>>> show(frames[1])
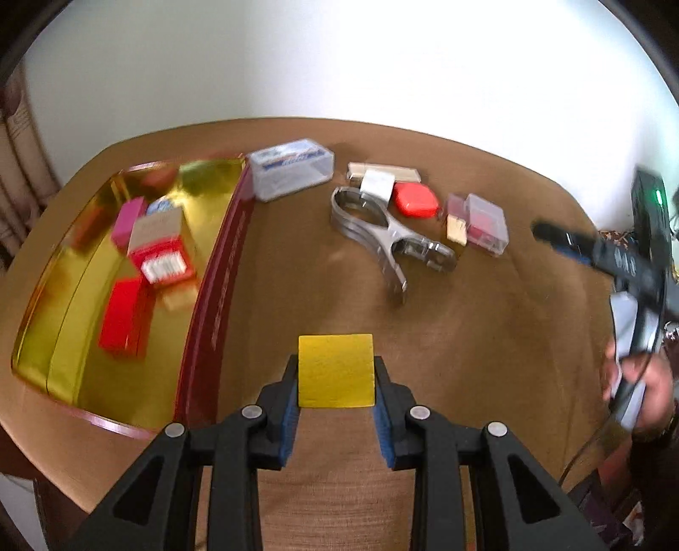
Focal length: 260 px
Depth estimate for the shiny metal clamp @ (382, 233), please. 20.3 centimetres.
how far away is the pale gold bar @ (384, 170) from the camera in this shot 26.9 centimetres.
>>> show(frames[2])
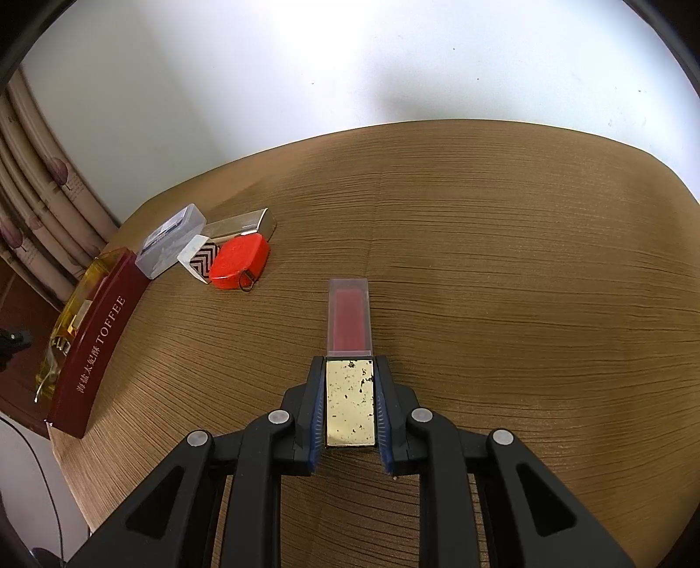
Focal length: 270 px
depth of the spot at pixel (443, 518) 3.9 centimetres.
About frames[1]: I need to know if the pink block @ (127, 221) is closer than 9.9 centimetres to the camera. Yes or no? No.
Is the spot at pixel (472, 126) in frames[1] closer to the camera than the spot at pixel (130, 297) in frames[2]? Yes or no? No.
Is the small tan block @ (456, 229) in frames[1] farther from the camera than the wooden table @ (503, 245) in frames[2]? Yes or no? Yes.
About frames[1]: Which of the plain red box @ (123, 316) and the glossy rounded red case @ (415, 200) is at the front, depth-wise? The plain red box.
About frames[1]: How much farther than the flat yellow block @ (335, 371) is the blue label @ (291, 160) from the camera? 14.0 centimetres.
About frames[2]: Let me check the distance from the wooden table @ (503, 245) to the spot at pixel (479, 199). 4.9 centimetres.
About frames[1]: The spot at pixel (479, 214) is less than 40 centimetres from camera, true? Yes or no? Yes.
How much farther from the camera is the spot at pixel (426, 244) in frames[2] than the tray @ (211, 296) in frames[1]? 2.1 centimetres.
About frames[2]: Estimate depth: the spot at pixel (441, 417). 7.5 centimetres.
